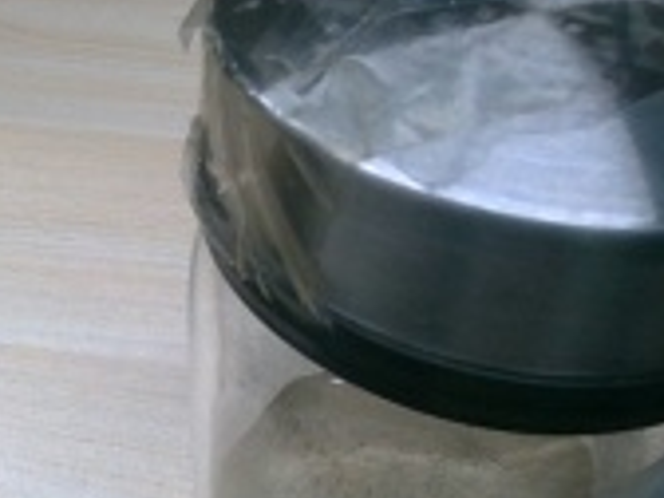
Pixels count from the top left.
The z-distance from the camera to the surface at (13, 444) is 5.3 inches.
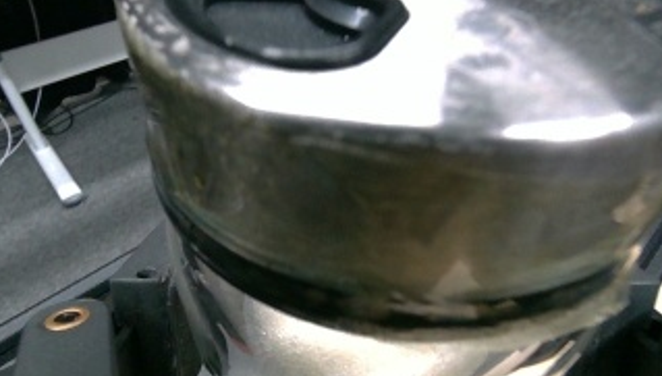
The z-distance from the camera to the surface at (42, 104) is 73.1 inches.
